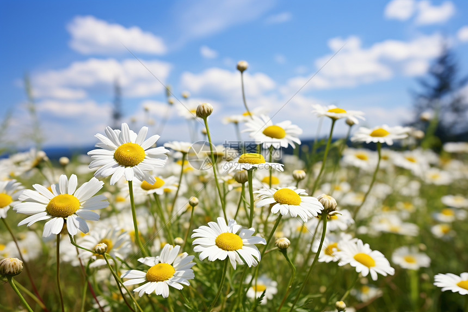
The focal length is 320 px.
Edge to edge, the yellow pollen disc at (62,206) spans 14 millimeters.
The span of the daisy at (62,205) along its longest direction is 39 millimeters.
The estimated depth of the yellow pollen disc at (62,206) from the camera is 130 millimeters.
